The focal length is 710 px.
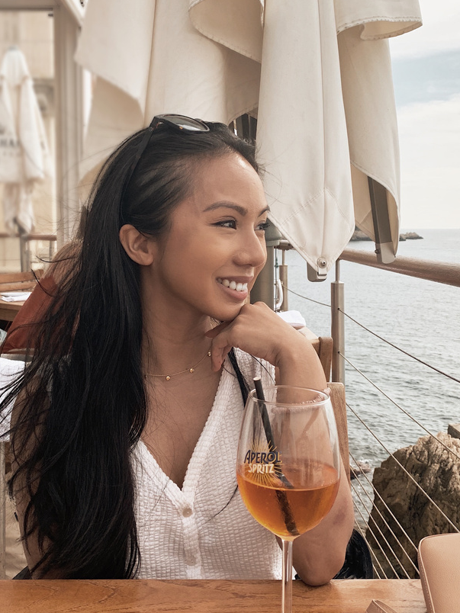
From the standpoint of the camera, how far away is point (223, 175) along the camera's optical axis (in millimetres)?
1063

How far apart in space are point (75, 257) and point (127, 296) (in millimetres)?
148

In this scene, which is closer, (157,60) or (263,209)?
(263,209)

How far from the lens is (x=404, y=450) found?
8.55 feet

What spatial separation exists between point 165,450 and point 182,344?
0.57 feet

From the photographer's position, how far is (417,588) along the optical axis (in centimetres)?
76

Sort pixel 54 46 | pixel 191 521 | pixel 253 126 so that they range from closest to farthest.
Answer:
pixel 191 521 < pixel 253 126 < pixel 54 46

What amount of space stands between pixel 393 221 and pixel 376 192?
88mm

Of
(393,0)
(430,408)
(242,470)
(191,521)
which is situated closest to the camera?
(242,470)

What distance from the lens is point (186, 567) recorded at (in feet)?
3.22

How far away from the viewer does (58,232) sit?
2.07m

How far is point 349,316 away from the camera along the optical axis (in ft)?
7.64

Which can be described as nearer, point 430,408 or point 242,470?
point 242,470

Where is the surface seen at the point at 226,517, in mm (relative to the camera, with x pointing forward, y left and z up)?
(976, 5, -286)

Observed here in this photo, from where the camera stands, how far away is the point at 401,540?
2578mm

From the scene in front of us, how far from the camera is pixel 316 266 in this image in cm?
138

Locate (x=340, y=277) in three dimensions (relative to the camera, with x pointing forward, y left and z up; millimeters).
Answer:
(2396, -370, 100)

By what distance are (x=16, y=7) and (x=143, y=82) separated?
3.25m

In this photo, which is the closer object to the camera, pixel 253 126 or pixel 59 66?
pixel 253 126

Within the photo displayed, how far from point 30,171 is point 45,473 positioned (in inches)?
173

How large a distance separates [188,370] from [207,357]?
0.04m

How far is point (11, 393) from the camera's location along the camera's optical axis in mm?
1071

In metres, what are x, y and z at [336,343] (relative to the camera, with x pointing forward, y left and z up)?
(2.41, -0.36, -0.12)
